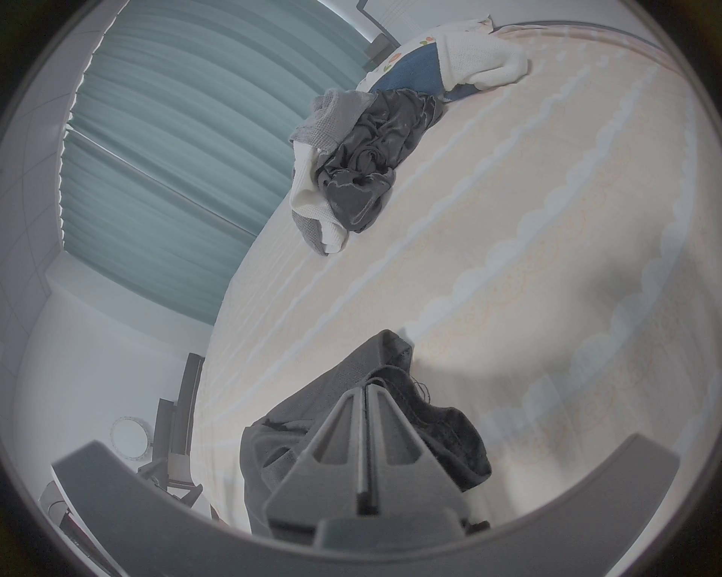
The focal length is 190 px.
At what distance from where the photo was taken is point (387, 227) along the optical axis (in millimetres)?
204

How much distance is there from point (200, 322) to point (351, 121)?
9.665ft

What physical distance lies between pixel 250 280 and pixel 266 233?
1.186 feet

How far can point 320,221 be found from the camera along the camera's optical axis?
249mm

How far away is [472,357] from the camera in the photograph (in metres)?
0.097

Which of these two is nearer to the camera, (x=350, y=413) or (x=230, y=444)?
(x=350, y=413)

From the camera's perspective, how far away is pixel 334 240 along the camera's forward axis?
24.9 centimetres

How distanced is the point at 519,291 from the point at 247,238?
1.886 meters

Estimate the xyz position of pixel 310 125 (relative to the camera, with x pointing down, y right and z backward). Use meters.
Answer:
(-0.201, -0.062, -0.193)

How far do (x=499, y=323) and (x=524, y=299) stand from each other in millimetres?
19

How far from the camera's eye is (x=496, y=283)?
0.335 feet

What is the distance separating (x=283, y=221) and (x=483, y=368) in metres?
0.770

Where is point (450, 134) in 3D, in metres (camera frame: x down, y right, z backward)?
(-0.194, 0.112, -0.191)

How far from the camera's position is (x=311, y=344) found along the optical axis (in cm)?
21.4

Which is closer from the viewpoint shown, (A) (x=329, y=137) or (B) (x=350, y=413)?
(B) (x=350, y=413)

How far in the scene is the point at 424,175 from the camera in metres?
0.194

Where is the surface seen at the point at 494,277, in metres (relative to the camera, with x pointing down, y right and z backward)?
(-0.007, 0.081, -0.105)

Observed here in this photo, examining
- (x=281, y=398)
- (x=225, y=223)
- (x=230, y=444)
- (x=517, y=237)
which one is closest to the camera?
(x=517, y=237)

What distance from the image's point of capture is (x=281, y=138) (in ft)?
3.546

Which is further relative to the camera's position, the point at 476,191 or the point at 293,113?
the point at 293,113

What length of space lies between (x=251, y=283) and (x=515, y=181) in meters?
0.749

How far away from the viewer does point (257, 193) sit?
4.329ft

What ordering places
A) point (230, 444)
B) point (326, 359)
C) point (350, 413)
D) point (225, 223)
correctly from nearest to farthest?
point (350, 413)
point (326, 359)
point (230, 444)
point (225, 223)
